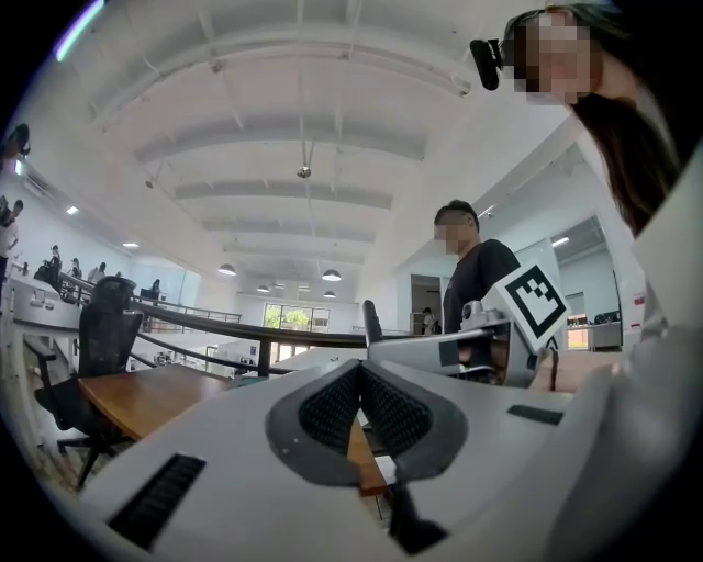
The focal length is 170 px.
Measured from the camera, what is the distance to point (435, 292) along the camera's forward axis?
4.215 meters

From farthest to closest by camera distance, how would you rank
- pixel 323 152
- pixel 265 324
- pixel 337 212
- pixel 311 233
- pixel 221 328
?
pixel 265 324 > pixel 311 233 > pixel 337 212 > pixel 323 152 > pixel 221 328

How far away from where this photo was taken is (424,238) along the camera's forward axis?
2.327 metres

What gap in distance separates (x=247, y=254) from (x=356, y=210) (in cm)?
409.9

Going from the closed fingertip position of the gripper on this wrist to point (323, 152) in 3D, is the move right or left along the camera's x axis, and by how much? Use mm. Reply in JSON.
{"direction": "left", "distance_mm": 540}

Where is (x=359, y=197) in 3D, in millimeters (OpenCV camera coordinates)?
(111, -1872, 3423)

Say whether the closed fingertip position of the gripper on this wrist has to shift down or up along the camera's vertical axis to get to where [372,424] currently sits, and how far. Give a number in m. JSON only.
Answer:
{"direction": "down", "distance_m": 0.039}

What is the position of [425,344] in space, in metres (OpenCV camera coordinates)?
(0.062, 0.055, 0.134)

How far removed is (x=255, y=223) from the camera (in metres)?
4.232

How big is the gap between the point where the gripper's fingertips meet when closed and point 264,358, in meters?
0.936

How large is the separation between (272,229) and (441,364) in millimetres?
5099

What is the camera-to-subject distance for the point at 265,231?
4302 millimetres

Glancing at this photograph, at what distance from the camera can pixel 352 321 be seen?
604.9 centimetres

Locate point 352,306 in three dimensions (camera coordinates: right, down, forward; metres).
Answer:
(-0.100, 0.950, 6.235)

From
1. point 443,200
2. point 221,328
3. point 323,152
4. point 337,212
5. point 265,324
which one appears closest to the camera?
point 221,328

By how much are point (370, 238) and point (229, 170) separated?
12.685 ft

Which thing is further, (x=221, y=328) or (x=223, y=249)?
(x=223, y=249)

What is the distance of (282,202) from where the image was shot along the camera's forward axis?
3.507 metres

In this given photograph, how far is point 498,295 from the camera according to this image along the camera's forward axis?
0.121 metres

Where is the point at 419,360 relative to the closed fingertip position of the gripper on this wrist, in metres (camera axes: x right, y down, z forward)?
(0.048, 0.015, 0.021)

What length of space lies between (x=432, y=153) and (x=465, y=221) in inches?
85.09

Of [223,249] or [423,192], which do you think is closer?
[423,192]

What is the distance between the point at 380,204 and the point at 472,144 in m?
2.379

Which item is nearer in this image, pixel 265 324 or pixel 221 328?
pixel 221 328

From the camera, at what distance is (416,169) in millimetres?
2451

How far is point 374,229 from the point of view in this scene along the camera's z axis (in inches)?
174.12
